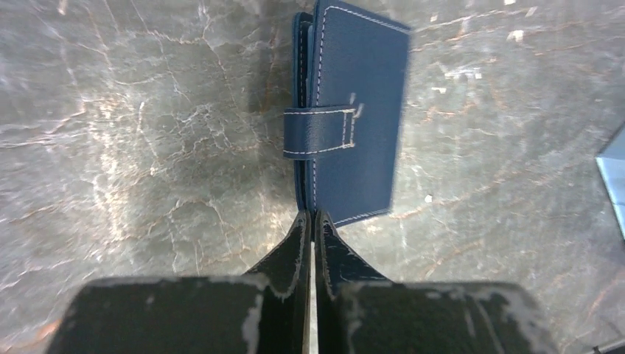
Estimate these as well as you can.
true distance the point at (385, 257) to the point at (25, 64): 0.22 m.
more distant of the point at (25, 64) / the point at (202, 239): The point at (202, 239).
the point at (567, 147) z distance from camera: 0.28 m.
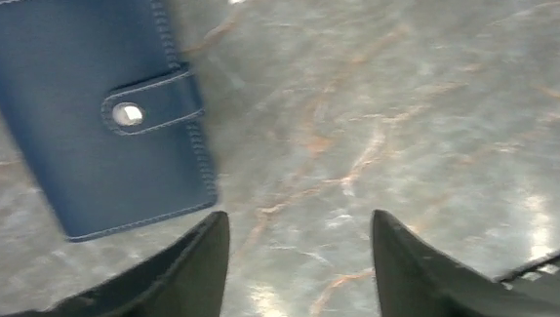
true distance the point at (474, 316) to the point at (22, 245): 0.22 m.
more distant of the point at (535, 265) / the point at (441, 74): The point at (535, 265).
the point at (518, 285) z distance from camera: 0.27 m.
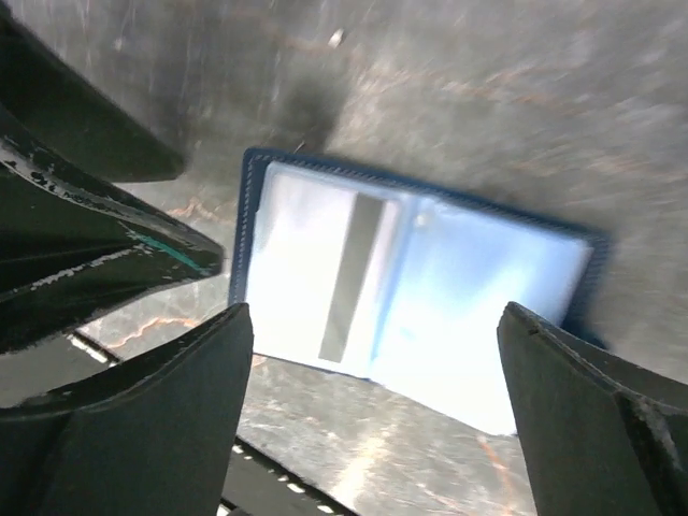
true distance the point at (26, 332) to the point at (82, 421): 0.10 m.
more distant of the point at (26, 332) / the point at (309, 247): The point at (309, 247).
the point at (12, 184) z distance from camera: 0.12 m.
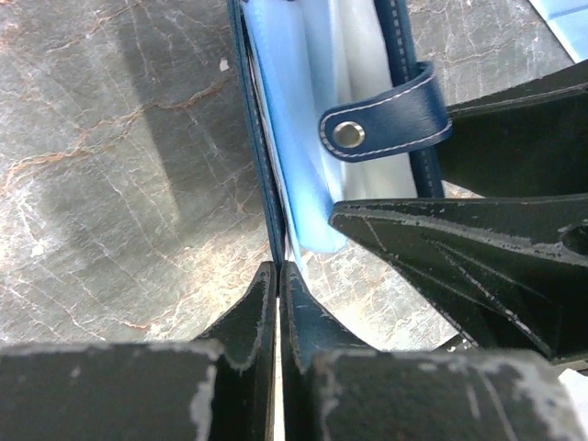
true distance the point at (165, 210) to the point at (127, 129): 0.04 m.
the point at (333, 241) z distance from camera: 0.15 m.
